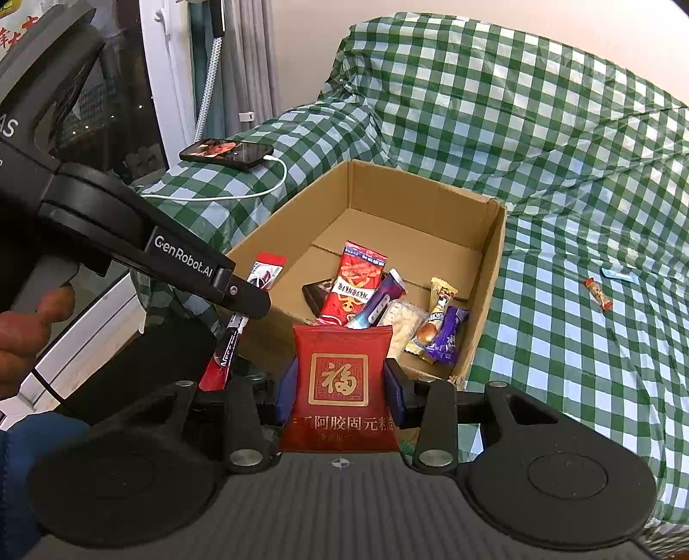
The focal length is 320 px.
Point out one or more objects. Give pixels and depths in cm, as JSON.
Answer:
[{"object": "phone", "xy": [226, 150], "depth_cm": 46.7}, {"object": "red square pouch", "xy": [342, 387], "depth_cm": 12.6}, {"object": "red bar", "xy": [351, 288], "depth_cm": 41.5}, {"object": "purple candy", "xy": [448, 340], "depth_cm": 34.1}, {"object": "small blue wrapper", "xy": [618, 274], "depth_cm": 49.0}, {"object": "open cardboard box", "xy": [486, 301], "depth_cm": 29.9}]

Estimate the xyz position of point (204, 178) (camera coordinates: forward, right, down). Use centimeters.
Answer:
(42.5, -20.2, -16.2)

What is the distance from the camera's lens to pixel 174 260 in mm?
106

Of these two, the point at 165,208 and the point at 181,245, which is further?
the point at 165,208

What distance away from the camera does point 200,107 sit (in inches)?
33.46

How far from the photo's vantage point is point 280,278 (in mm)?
462

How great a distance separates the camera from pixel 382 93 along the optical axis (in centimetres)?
69.4

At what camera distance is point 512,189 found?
646 mm

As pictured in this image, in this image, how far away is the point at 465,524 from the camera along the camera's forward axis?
0.124 feet

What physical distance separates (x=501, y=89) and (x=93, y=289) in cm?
141.9

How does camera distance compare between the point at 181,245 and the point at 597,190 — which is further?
the point at 597,190

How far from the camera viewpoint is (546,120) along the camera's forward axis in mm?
542

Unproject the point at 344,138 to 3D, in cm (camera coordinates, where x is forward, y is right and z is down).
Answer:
(63.7, 0.6, -32.2)

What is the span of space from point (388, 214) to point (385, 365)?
464mm

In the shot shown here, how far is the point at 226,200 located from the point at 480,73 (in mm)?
623

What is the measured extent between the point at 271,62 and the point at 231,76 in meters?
0.256

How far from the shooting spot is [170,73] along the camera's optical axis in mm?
834

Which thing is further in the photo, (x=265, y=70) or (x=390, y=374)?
(x=265, y=70)
